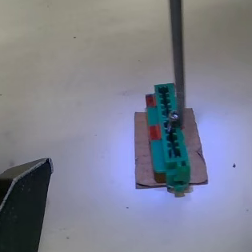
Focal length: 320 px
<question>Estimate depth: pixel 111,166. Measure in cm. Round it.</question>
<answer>13 cm</answer>
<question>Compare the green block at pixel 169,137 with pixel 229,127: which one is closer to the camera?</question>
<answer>the green block at pixel 169,137</answer>
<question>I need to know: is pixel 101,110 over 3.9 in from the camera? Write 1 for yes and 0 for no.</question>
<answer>1</answer>
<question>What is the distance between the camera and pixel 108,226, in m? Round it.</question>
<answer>0.11 m</answer>
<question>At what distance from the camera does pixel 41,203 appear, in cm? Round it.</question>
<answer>9 cm</answer>
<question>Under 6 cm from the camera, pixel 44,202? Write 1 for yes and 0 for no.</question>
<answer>0</answer>
